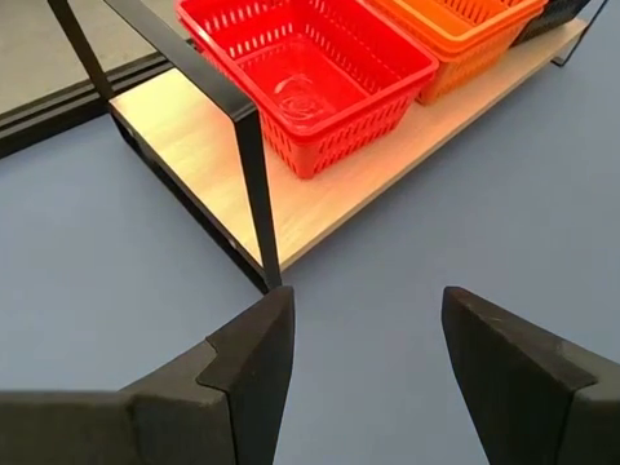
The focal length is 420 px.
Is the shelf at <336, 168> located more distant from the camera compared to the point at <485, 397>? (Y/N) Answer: Y
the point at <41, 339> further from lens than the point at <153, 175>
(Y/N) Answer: N
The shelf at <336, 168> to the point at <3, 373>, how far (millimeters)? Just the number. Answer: 250
